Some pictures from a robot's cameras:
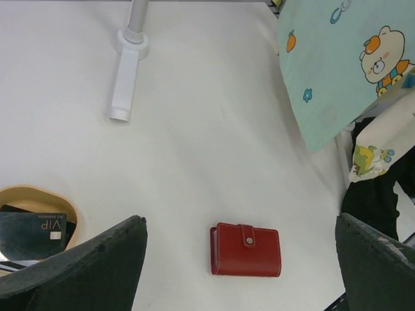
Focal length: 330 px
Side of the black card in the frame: left.
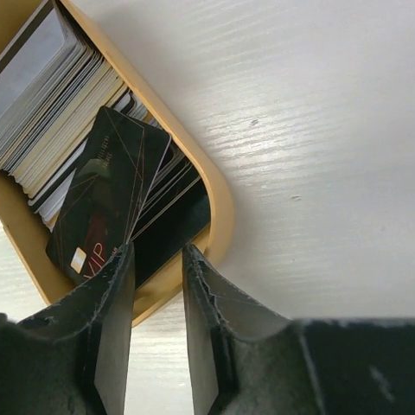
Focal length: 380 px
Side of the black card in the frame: left.
